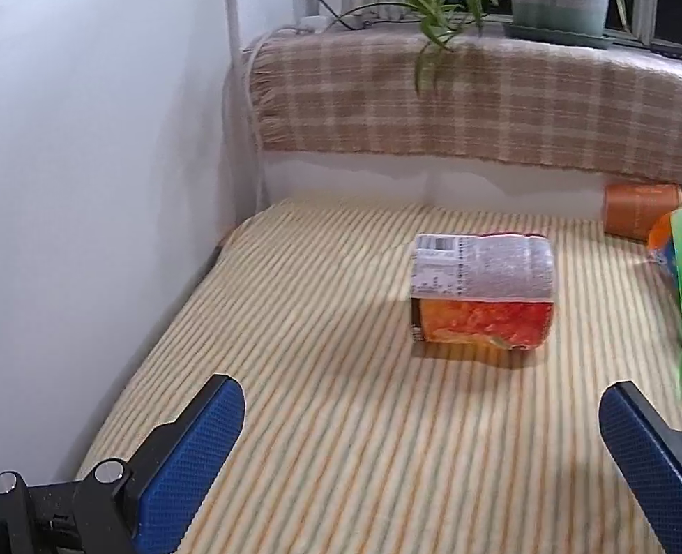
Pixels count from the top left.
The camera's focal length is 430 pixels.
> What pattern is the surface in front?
Striped fabric
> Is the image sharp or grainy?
The image is somewhat soft and grainy, but objects are still recognizable.
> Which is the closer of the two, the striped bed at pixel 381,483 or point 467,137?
the striped bed at pixel 381,483
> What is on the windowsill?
A potted plant
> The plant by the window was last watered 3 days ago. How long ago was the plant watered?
3 days ago
